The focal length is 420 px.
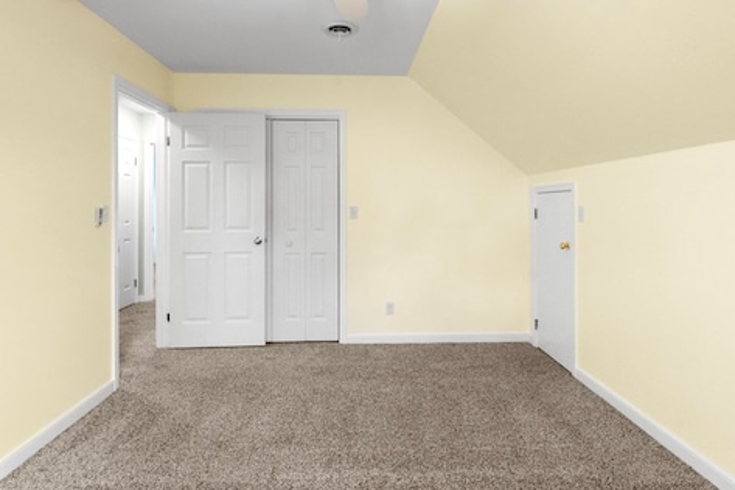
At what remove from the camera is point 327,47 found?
292cm

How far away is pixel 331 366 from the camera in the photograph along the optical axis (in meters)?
3.24

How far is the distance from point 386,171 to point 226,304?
1758 mm

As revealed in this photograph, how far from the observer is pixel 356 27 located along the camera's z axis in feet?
8.40

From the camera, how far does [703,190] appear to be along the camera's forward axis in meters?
1.84

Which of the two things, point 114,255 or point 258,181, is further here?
point 258,181

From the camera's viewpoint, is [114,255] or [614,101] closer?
[614,101]

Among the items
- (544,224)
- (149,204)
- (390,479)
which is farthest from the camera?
(149,204)

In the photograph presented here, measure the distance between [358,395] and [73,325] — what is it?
169cm

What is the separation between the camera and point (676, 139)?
190 cm

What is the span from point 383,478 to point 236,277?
2.18 metres

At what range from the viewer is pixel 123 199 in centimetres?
478

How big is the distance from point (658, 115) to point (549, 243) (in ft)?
5.19

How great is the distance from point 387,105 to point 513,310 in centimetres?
210

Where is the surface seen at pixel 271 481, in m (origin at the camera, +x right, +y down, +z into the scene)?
(-0.42, 1.01, 1.93)

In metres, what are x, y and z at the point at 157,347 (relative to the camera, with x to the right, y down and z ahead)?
(-1.74, 0.84, 3.63)

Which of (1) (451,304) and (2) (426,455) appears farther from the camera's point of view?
(1) (451,304)

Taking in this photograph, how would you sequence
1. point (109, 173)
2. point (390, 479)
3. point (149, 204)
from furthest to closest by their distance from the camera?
point (149, 204)
point (109, 173)
point (390, 479)

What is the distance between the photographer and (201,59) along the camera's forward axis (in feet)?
10.6

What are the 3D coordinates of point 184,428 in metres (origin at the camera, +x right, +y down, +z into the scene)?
(-0.98, 0.98, 2.38)

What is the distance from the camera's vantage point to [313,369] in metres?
3.18

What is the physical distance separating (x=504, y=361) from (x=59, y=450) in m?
2.77

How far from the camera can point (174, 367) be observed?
3.22 meters
